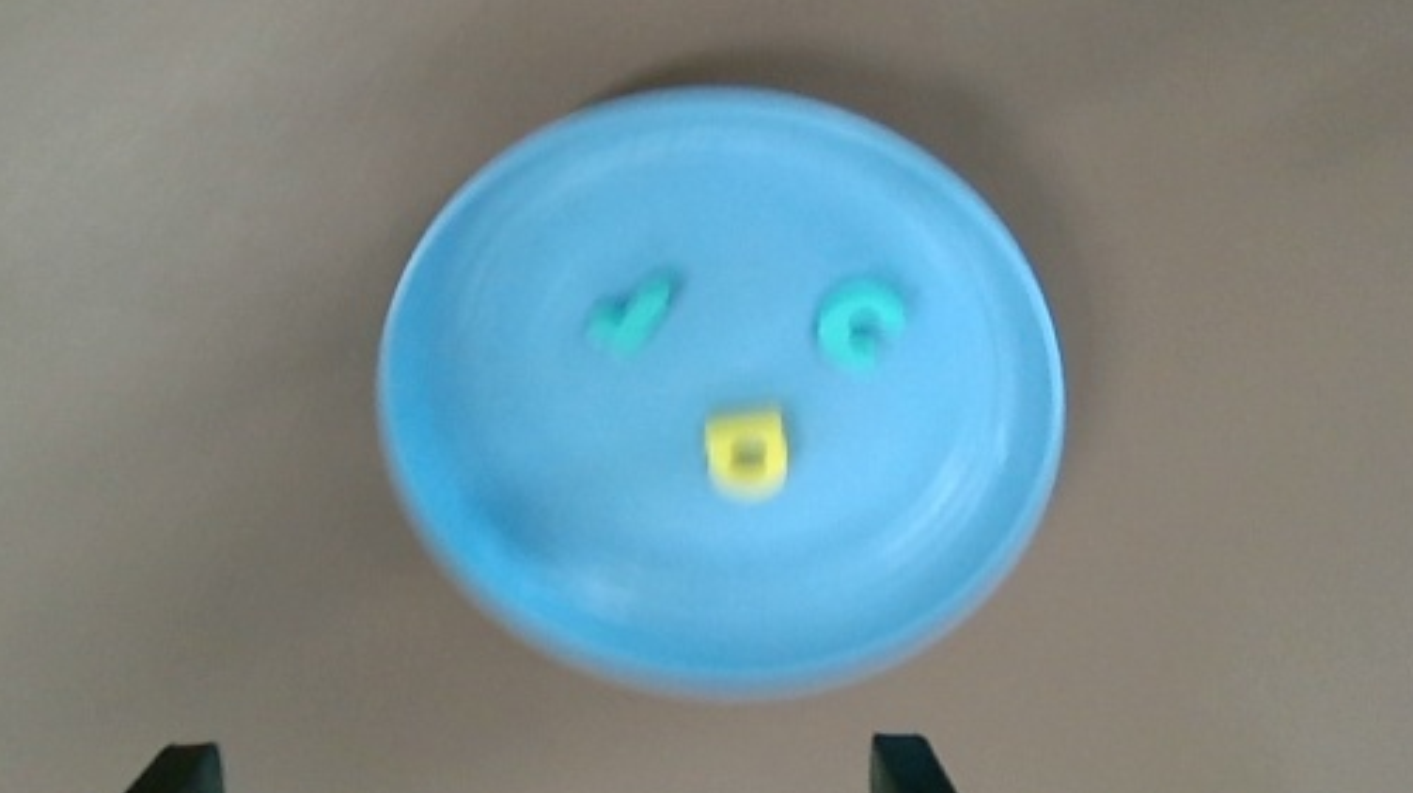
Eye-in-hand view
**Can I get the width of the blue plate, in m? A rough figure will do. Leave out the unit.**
0.19

